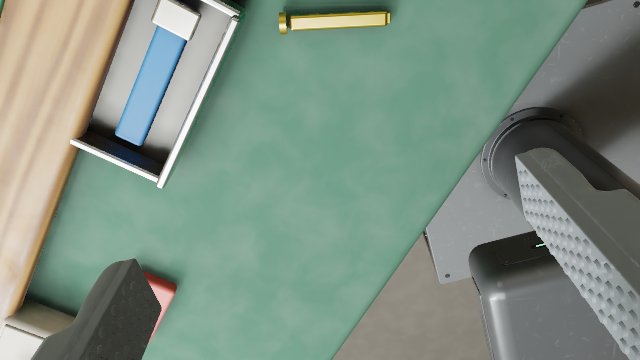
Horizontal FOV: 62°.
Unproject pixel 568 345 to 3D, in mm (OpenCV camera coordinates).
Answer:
(263, 175, 561)

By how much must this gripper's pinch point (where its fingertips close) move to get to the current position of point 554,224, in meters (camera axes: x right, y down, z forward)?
(0.052, -0.006, -0.032)

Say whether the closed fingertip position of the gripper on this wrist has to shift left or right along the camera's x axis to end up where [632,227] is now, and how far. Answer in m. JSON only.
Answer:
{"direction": "right", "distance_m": 0.058}

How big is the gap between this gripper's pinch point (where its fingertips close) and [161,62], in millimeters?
384

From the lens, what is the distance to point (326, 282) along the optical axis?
0.622m

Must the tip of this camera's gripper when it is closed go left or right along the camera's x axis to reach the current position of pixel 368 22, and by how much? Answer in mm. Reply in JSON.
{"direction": "right", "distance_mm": 42}

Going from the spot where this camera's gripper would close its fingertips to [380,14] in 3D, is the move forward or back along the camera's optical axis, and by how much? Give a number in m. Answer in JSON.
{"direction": "forward", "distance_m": 0.328}

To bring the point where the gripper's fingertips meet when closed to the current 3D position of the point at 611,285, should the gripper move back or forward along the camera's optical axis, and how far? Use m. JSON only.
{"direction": "back", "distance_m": 0.055}

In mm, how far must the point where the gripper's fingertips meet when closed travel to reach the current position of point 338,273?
472

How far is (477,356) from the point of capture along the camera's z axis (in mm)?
1640

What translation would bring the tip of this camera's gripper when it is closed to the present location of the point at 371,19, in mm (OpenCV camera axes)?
(45, -163, 330)

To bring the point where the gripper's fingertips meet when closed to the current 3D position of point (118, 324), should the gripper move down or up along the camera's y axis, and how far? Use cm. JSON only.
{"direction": "down", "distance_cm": 2.1}

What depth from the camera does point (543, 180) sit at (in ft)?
0.417

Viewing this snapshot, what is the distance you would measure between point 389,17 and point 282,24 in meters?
0.098

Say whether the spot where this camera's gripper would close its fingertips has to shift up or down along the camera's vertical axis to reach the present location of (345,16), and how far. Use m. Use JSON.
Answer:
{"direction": "up", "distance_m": 0.165}

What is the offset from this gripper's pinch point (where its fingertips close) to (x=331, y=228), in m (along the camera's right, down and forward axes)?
(0.011, 0.038, 0.437)

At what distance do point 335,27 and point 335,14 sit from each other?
0.011 metres

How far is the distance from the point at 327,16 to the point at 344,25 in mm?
18

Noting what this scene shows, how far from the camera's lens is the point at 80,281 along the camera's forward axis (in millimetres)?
619

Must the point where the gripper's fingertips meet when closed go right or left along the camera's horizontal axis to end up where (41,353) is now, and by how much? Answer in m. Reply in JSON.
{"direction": "left", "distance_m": 0.067}
